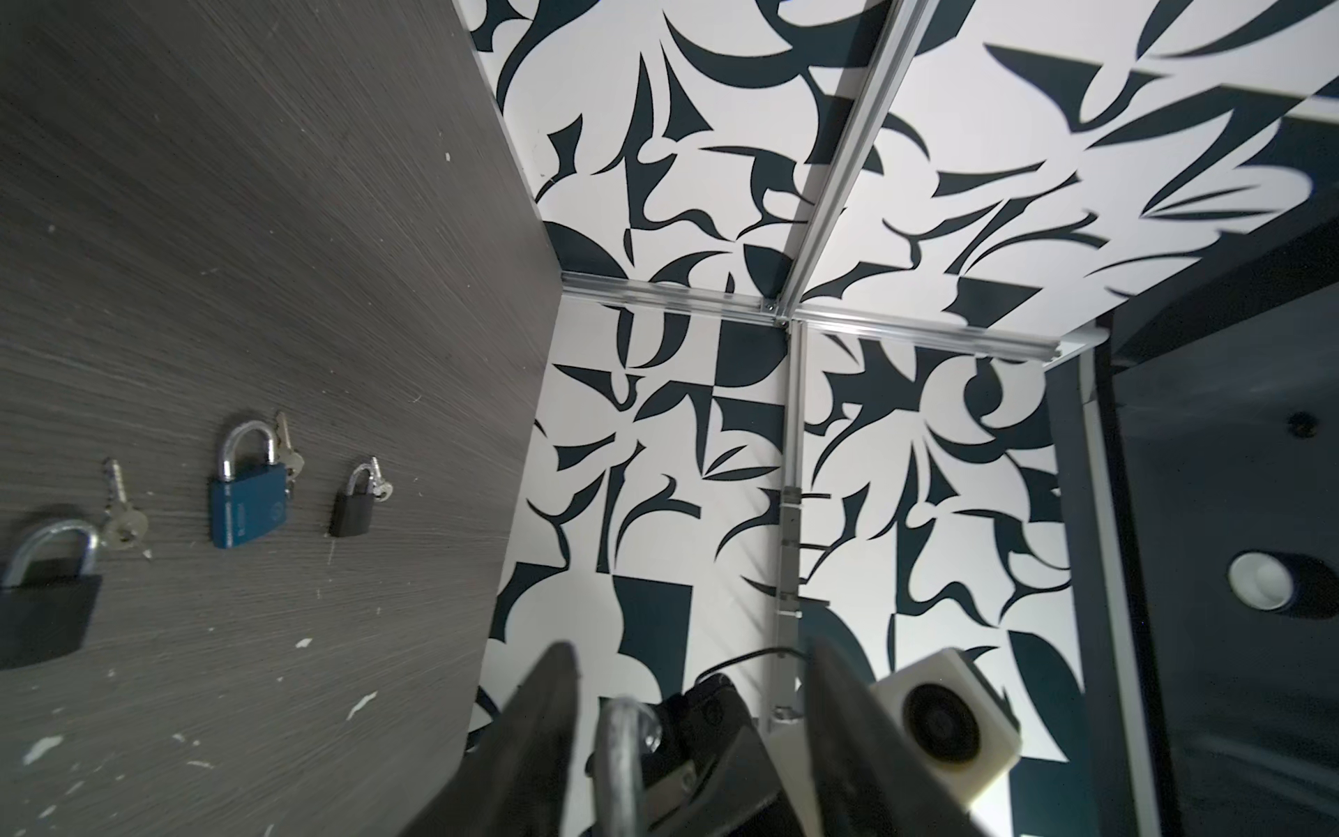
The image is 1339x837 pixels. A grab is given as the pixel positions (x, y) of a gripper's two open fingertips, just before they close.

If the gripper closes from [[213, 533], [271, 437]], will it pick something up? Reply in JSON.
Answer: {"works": false, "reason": "too_narrow"}

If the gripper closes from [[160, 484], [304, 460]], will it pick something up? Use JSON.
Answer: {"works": true}

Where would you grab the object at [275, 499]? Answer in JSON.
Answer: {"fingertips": [[165, 519], [300, 473]]}

